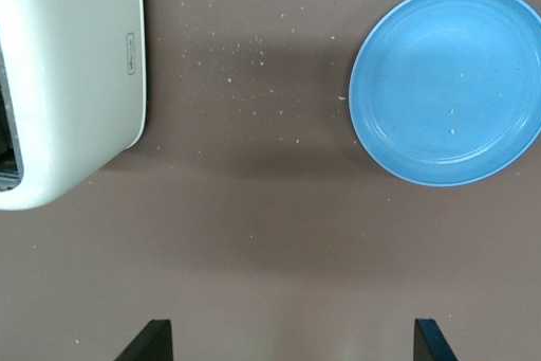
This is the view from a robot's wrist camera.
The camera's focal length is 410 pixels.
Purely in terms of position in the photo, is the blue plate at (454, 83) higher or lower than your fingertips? Higher.
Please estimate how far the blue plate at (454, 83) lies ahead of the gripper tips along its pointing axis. Approximately 25.6 cm.
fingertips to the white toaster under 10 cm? No.
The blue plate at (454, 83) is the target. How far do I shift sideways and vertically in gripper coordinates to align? 14.4 cm to the right and 13.0 cm up.
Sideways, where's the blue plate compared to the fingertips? 14.4 cm to the right.
